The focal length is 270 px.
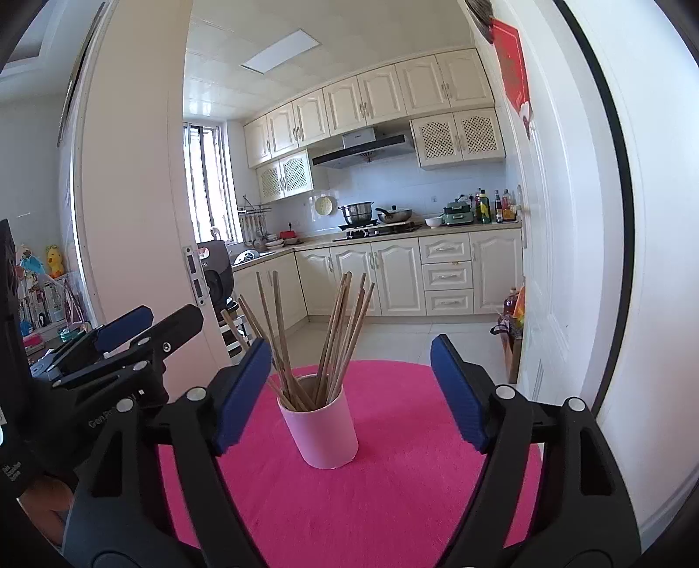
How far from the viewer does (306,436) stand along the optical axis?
0.259 metres

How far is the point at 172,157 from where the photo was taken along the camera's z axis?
18.59 inches

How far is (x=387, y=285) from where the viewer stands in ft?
7.396

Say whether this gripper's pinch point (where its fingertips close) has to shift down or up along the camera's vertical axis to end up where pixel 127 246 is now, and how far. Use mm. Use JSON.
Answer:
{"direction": "up", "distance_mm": 81}

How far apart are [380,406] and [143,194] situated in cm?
60.0

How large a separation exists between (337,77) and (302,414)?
2.629m

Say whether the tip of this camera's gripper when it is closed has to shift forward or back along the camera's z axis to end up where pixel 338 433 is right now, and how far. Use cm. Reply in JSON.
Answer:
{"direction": "forward", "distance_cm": 13.8}

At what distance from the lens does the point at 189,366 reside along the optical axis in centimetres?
49.6

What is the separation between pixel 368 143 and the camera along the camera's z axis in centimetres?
211.5

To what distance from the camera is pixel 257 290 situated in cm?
208.7

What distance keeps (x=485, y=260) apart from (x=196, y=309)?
2.022 m

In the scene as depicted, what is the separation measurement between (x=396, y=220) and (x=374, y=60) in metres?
1.462

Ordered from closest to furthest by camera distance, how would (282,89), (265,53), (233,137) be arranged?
1. (265,53)
2. (282,89)
3. (233,137)

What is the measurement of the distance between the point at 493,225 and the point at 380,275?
3.314ft

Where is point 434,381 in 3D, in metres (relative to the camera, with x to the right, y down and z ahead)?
(0.143, 0.193, 0.420)

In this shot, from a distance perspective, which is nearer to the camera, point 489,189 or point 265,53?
point 265,53

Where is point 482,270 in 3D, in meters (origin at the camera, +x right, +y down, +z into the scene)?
(0.990, 0.008, 1.869)

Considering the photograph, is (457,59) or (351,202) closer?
(457,59)

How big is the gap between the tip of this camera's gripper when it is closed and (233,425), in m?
0.073

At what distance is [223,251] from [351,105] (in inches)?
72.22

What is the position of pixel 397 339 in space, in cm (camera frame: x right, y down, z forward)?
(35.6, 54.5, 202.6)

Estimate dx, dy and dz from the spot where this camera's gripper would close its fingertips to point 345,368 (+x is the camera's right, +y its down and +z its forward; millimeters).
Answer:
(-7, 67, 142)

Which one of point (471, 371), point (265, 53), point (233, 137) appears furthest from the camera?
point (233, 137)

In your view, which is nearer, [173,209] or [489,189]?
[173,209]

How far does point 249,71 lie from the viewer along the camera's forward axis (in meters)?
1.603

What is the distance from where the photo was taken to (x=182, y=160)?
0.499m

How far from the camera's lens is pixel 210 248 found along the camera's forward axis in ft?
3.089
